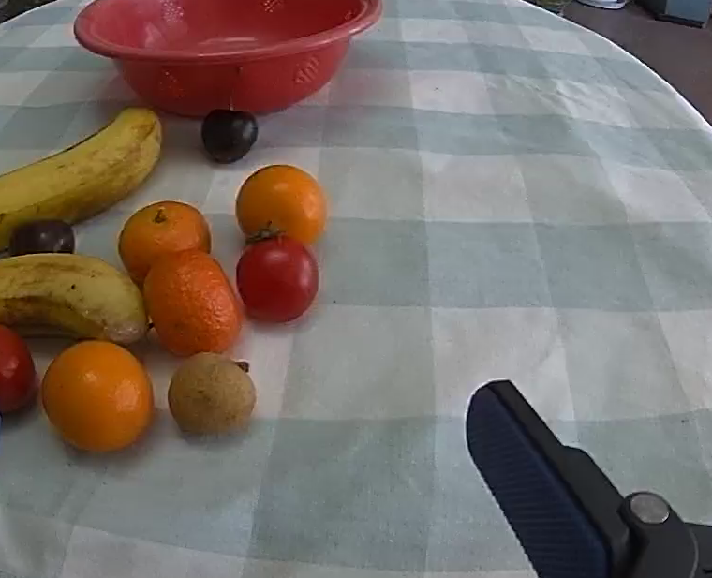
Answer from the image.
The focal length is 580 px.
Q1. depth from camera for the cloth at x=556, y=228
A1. 26.6 cm.

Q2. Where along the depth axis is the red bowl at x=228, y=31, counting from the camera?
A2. 39.5 cm.

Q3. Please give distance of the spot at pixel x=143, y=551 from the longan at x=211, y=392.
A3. 5.5 cm.

